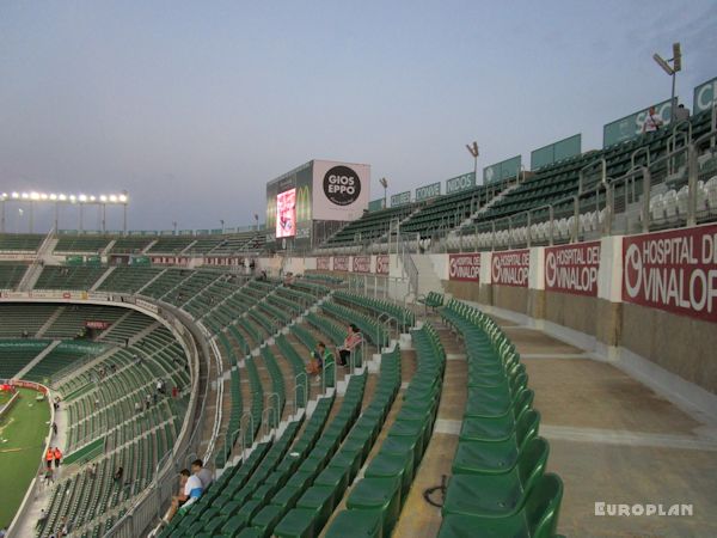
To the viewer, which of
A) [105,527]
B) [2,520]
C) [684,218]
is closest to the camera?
[684,218]

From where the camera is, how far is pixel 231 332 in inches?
730

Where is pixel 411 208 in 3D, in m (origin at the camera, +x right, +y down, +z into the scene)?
(3.01, -3.41, 29.20)

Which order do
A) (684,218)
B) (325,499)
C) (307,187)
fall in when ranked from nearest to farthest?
(325,499), (684,218), (307,187)

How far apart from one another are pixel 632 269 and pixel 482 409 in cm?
357

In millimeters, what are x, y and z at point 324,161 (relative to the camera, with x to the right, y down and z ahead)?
(-2091, -6565, 31688)

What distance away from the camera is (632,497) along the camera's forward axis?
8.87ft

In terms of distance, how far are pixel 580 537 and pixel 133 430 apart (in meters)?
18.8

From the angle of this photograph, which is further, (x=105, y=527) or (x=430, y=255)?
(x=430, y=255)

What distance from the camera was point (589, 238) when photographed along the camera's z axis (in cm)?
781

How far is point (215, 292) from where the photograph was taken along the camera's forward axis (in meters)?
28.6

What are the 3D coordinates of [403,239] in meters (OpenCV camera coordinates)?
(1.54, -1.01, 17.78)

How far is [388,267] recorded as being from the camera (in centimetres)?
1731

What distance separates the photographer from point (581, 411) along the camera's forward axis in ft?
14.2

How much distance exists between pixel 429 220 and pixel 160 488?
17.7m

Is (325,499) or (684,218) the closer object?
(325,499)

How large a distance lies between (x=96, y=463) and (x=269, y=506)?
632 inches

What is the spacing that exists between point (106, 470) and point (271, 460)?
12801 millimetres

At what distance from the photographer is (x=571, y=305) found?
8180 millimetres

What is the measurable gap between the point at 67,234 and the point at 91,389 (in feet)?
100

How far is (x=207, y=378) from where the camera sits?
48.3ft

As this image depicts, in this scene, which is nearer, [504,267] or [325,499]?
[325,499]

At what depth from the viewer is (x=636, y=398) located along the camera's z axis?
4.71 metres
